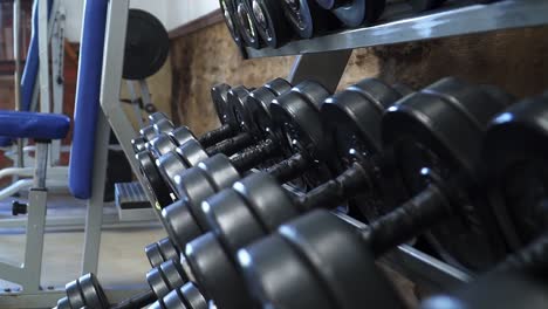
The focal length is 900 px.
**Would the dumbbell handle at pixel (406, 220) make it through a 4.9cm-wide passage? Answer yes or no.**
Yes.

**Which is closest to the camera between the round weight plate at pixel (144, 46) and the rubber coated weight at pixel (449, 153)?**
The rubber coated weight.

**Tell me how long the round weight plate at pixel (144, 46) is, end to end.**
~31.2cm.

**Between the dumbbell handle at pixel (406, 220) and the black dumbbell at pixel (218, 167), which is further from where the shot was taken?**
The black dumbbell.

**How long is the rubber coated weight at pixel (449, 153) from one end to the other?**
~19.6cm.

